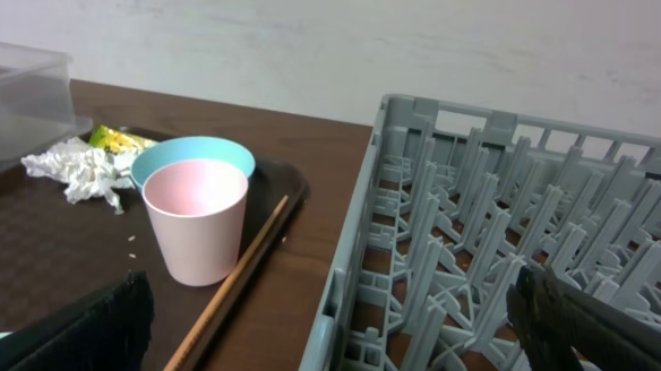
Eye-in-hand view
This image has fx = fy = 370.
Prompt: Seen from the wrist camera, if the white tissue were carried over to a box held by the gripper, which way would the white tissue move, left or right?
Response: right

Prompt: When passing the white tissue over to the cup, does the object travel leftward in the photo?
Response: no

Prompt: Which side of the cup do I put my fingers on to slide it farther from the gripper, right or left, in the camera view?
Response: right

